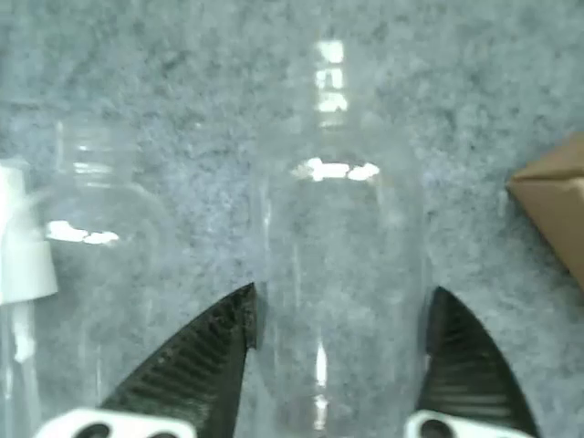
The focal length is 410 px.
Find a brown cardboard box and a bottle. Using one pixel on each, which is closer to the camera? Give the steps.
Brown cardboard box: pixel (548, 187), depth ≈ 8.9 cm
Bottle: pixel (338, 193), depth ≈ 11.9 cm
Comparison: 8.9 < 11.9
Closer to the camera: brown cardboard box
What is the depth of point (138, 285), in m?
0.13
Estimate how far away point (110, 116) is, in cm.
12.7
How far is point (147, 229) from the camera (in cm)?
12.8
